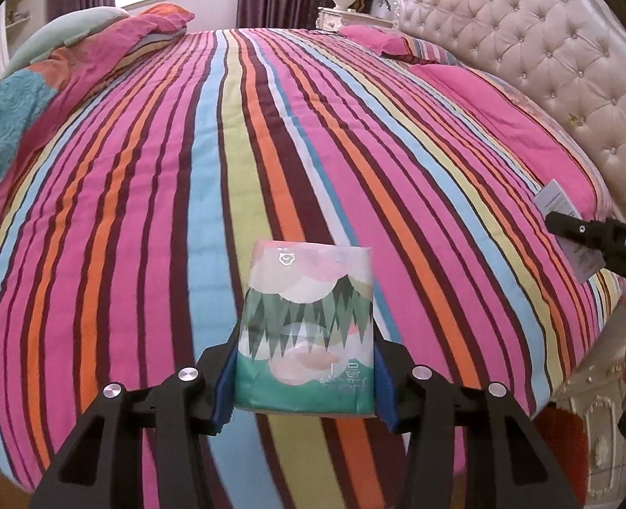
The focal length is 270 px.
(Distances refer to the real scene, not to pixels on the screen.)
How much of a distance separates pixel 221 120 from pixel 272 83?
0.541 feet

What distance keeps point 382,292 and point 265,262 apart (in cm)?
11.8

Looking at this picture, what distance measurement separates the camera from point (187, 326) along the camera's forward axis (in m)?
0.155

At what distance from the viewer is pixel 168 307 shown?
0.524 ft

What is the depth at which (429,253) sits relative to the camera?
22.2cm

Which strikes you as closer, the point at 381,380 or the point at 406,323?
the point at 381,380

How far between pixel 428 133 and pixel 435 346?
34.6 cm

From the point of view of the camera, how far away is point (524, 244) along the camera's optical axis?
0.854 ft

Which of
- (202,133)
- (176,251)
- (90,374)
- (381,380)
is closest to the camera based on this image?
(381,380)

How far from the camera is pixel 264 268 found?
0.099 m

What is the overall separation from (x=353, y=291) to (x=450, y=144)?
398 millimetres

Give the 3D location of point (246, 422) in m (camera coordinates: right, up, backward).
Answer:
(-0.038, -0.098, -0.129)

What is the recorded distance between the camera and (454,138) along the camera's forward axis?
39.2 cm

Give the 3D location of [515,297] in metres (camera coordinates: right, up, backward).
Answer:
(0.206, -0.042, -0.209)

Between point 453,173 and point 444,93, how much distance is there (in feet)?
1.548

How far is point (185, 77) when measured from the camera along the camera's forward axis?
1.316 feet

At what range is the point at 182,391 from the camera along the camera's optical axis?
62mm

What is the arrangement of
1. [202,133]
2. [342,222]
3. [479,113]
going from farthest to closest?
1. [479,113]
2. [202,133]
3. [342,222]

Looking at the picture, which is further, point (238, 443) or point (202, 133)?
point (202, 133)

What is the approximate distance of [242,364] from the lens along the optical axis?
0.268 ft

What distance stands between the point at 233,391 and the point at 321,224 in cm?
16.5

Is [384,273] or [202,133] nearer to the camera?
[384,273]

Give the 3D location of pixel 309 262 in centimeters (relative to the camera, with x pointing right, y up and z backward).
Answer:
(-0.1, -0.3, -10.3)
